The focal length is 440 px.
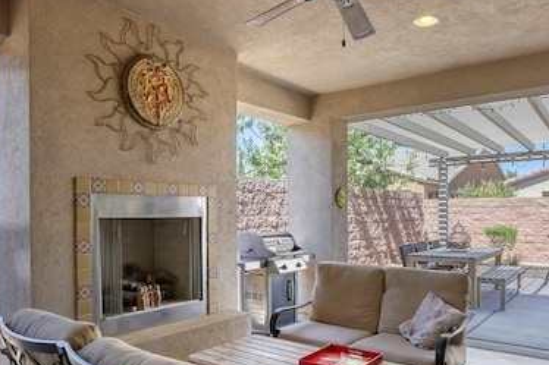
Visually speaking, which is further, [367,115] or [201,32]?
[367,115]

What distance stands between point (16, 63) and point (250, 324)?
2.63 meters

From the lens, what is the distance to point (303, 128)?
5.63 meters

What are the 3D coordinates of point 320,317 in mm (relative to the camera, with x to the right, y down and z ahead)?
(374, 1085, 3446)

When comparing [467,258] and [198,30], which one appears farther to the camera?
[467,258]

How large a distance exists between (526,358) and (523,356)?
4 cm

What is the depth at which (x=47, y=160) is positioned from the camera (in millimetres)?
2863

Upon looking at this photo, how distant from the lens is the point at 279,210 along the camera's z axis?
238 inches

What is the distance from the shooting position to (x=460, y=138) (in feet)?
24.6

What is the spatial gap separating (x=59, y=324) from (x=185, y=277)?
221cm

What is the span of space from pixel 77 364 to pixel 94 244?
1.87m

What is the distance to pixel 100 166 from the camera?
10.3 feet

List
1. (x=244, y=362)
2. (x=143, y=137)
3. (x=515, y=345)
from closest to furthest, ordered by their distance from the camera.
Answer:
(x=244, y=362) → (x=143, y=137) → (x=515, y=345)

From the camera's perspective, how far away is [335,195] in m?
5.41

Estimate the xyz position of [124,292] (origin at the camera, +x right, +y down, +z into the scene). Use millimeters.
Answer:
(-1136, 842, 3348)

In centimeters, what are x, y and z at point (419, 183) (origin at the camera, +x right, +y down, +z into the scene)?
(413, 7, 1250)

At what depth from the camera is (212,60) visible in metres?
4.01

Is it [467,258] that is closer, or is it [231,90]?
[231,90]

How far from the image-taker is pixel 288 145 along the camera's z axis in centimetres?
583

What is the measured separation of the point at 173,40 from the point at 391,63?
206 cm

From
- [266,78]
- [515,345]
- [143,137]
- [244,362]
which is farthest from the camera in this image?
[266,78]

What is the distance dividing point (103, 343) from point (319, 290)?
92.2 inches

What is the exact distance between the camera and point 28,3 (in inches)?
114
